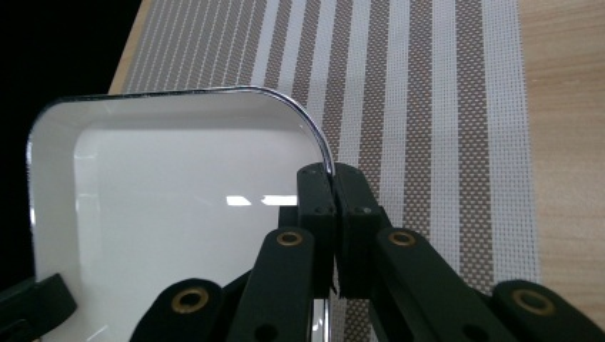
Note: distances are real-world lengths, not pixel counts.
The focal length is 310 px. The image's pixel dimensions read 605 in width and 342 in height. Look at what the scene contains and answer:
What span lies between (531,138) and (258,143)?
11.6 cm

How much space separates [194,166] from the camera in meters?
0.162

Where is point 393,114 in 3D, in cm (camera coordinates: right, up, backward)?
(4.6, 2.9, -15.5)

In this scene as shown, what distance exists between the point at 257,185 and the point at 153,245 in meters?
0.069

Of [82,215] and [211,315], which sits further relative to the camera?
[82,215]

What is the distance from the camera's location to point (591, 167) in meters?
0.113

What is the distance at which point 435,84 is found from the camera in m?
0.150

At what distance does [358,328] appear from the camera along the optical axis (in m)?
0.132

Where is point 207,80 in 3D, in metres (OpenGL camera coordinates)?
(-0.070, 0.068, -0.231)

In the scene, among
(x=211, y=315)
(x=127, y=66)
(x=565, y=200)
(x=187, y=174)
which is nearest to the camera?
(x=211, y=315)

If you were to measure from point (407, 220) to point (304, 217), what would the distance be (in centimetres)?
7.6

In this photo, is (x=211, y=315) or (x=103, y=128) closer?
(x=211, y=315)

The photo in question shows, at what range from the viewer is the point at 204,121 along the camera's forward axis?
161 millimetres

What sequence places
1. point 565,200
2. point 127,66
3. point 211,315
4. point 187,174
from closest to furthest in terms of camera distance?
point 211,315 < point 565,200 < point 187,174 < point 127,66

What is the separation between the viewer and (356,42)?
0.179 meters

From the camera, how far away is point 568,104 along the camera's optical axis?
0.122 m

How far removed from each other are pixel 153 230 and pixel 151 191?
0.021 m

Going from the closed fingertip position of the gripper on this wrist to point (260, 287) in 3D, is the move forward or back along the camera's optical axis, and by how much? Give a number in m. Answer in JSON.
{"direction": "back", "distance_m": 0.057}

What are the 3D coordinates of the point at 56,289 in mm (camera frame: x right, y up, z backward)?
(-125, -61, -157)

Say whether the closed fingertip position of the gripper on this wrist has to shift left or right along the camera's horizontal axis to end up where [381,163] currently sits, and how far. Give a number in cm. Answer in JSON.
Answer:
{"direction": "right", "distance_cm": 3.0}

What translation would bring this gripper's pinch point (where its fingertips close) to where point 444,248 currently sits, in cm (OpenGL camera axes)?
(5.0, -2.3, -1.4)

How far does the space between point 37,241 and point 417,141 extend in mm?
202

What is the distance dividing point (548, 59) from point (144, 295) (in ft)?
0.724

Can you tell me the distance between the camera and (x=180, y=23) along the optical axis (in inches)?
10.75

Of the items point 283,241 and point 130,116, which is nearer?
point 283,241

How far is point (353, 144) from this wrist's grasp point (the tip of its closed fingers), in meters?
0.056

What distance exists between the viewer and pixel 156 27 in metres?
0.291
